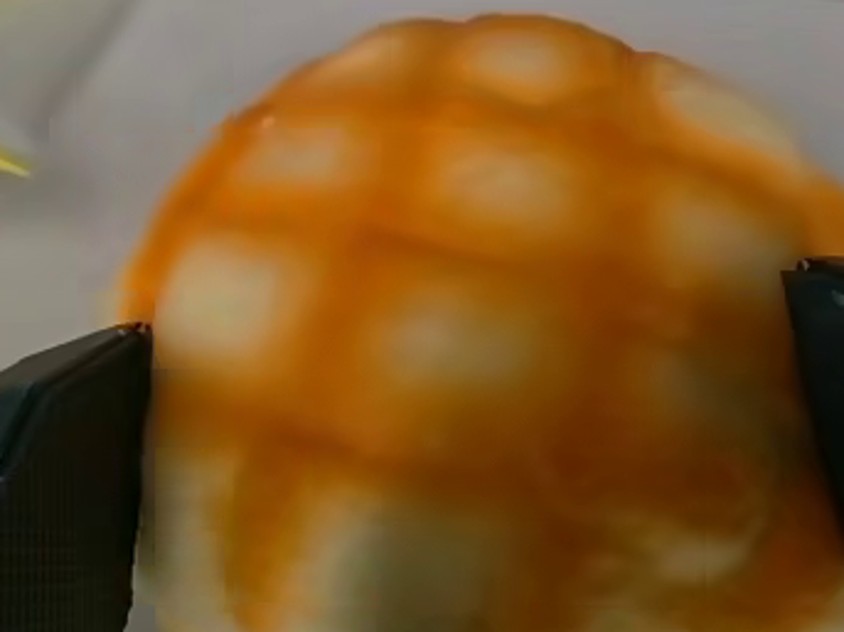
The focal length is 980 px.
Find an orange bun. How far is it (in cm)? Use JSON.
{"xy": [490, 402], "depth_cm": 7.8}
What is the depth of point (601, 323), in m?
0.082
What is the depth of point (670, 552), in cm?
7.8
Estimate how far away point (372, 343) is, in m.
0.081
